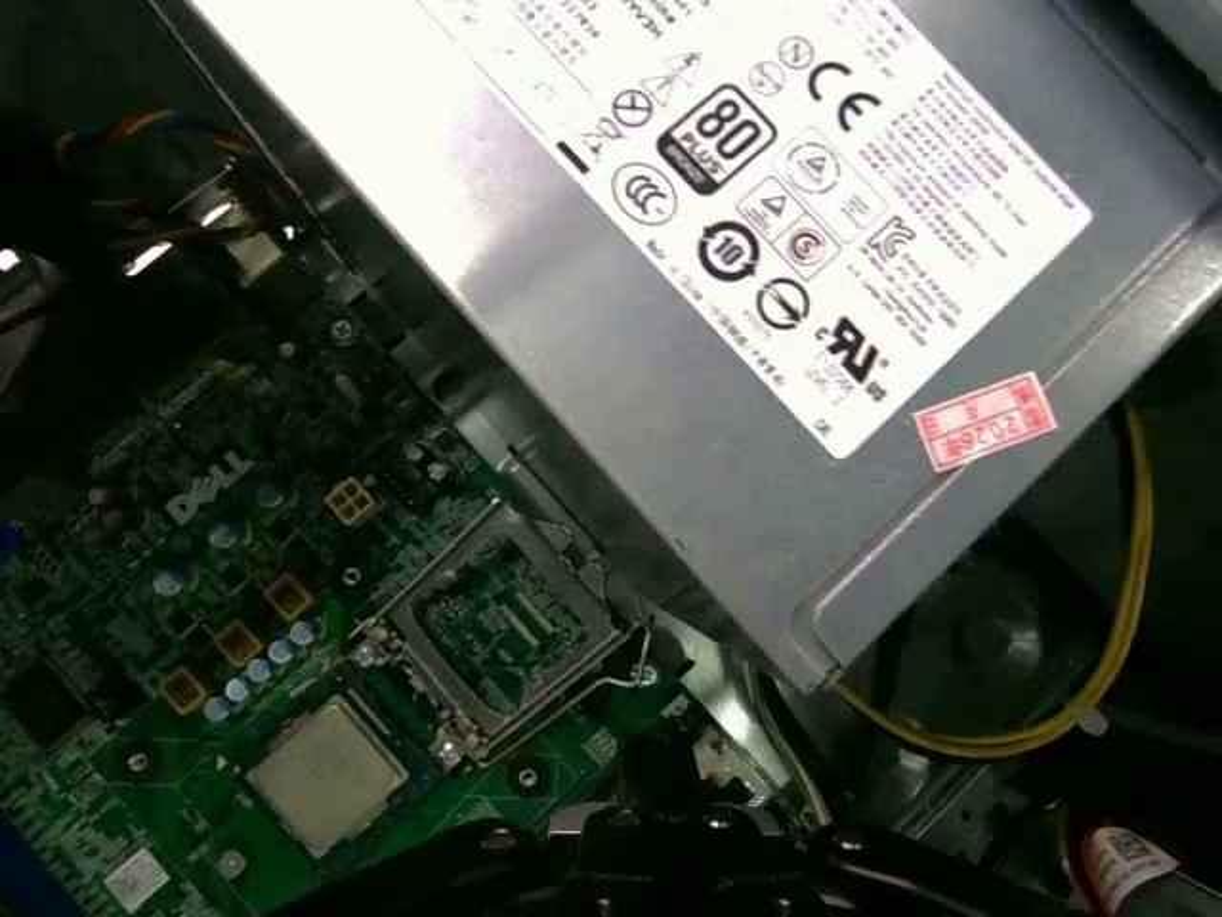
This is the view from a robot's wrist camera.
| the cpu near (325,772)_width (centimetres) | 3.4 |
